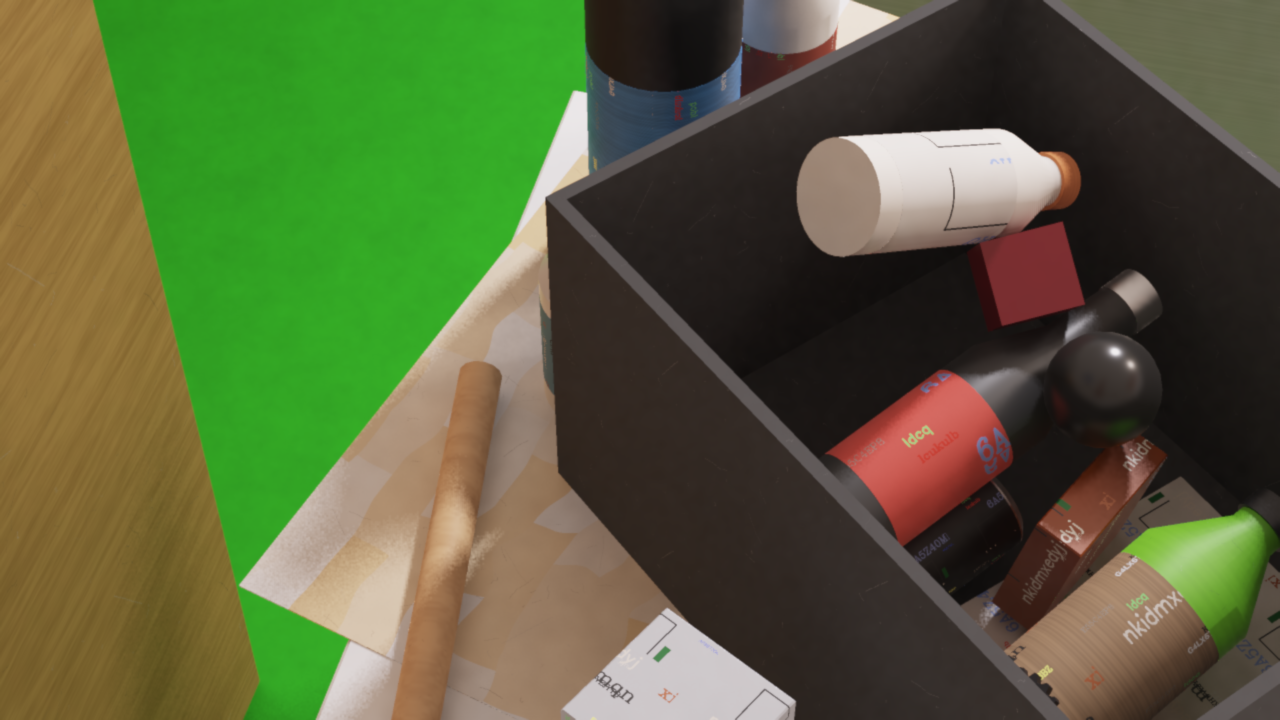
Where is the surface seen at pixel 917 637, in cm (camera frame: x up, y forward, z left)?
(-11.9, 95.5, -11.9)

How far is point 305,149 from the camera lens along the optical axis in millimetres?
2655

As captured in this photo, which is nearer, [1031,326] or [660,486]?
[660,486]

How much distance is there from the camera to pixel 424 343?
96.82 inches

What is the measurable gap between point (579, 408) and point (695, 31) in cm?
21.1

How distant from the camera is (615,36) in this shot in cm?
120.0

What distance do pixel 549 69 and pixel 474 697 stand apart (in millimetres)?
1679

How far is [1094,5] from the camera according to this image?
167.6cm

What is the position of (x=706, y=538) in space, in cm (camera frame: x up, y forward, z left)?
(-8.8, 110.6, -3.3)

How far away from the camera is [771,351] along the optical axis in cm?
128.6

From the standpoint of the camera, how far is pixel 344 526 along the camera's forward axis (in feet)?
4.010

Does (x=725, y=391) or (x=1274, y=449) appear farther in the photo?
(x=1274, y=449)

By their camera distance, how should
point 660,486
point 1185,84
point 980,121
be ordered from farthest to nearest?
1. point 1185,84
2. point 980,121
3. point 660,486

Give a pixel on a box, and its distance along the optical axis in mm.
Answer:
(1077, 530), 1086 mm

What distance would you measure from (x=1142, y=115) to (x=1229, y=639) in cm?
27.3

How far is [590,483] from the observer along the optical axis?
3.969 feet

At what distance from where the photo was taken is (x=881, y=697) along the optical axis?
101.6 cm

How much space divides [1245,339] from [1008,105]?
189 mm
